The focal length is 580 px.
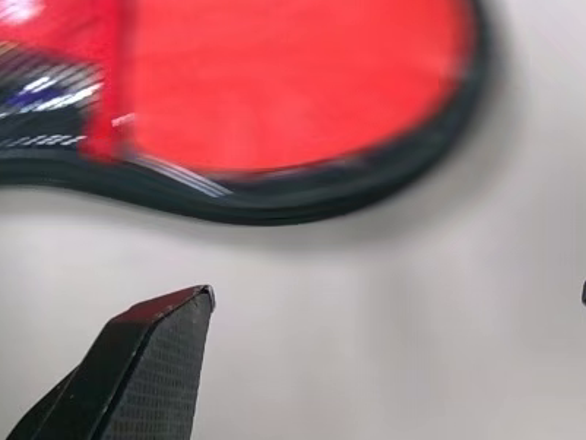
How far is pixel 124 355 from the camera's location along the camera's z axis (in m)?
0.07

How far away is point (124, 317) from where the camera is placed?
0.08 meters

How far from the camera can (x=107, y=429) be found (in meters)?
0.06

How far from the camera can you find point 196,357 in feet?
0.32

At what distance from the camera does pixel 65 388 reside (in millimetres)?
68

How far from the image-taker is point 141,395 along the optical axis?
0.07 meters
